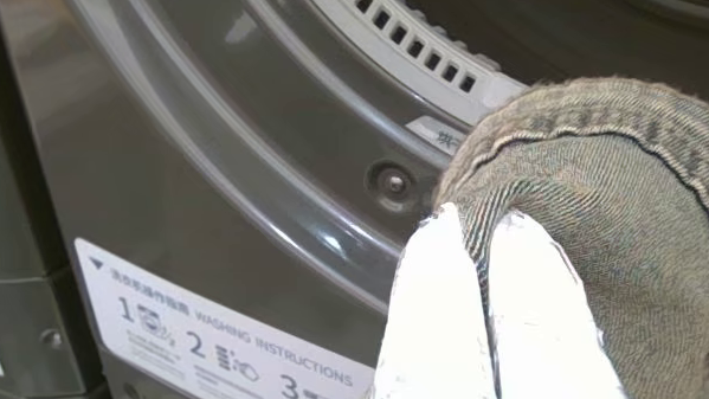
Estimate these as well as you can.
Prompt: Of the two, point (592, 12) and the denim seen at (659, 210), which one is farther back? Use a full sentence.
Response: Given point (592, 12) and the denim seen at (659, 210), the farther one from the lens is point (592, 12).

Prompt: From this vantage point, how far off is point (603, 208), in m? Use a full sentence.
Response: Measured from the camera, point (603, 208) is 0.142 metres away.

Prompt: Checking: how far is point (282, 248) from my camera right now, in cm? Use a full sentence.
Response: Seen from the camera, point (282, 248) lies at a depth of 38.0 centimetres.

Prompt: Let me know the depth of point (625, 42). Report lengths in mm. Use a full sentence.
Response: From where the picture was taken, point (625, 42) is about 818 millimetres away.

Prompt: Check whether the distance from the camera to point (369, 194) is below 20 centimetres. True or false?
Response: false

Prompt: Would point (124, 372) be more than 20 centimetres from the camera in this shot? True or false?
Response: true

